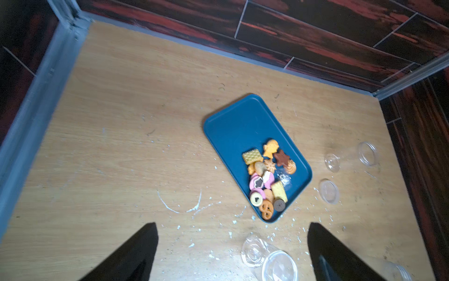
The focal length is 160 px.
Please say distance from gripper finger tip until the blue tray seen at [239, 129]. Measure in millimeters. No need to be exact.
=> Roughly 375 mm
